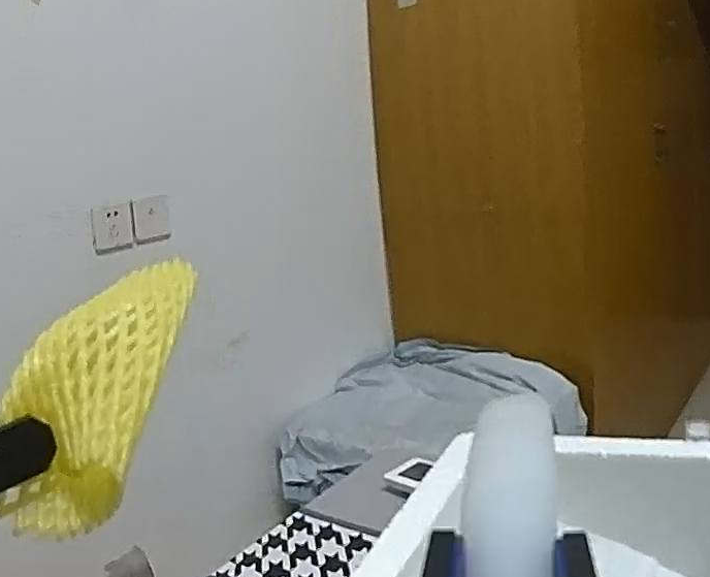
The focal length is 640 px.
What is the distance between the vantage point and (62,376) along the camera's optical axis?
19.0 centimetres

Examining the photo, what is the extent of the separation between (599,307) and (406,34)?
2.854 ft

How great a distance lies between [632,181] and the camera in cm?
162.4

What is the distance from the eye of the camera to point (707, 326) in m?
2.675

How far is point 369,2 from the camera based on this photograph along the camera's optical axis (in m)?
1.635

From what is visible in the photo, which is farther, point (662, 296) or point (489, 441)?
point (662, 296)

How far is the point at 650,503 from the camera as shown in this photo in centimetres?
27.0

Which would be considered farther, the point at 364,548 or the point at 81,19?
the point at 81,19

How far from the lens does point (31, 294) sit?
3.357 ft

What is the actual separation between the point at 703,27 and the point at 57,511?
3098 mm

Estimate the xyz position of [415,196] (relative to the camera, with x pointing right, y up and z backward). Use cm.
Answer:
(15.4, 24.4, -166.9)

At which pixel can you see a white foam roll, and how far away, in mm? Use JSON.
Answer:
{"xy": [512, 511], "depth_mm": 121}

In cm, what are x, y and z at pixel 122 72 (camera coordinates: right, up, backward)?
(-47.0, 42.5, -113.4)

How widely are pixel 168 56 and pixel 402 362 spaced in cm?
99.4

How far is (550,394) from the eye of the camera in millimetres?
1384

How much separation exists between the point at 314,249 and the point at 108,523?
791 millimetres

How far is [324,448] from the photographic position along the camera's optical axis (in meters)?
1.336

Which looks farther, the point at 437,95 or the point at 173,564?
the point at 437,95
